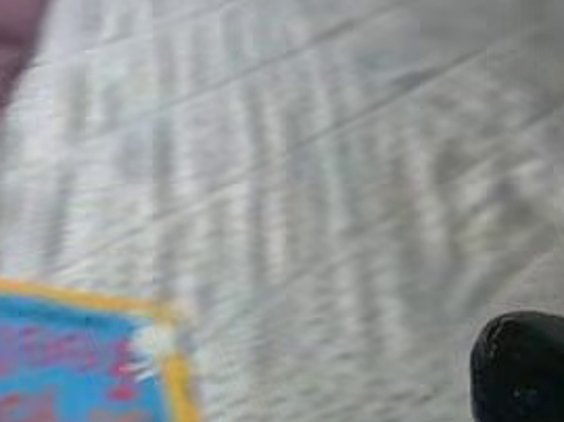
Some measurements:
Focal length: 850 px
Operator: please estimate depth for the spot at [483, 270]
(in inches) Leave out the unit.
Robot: 25.3
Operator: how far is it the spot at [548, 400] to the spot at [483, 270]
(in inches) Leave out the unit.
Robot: 22.3
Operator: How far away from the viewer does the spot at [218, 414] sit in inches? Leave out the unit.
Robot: 19.0
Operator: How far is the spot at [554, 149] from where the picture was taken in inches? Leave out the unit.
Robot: 31.4
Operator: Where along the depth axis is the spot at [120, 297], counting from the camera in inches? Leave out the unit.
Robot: 20.6
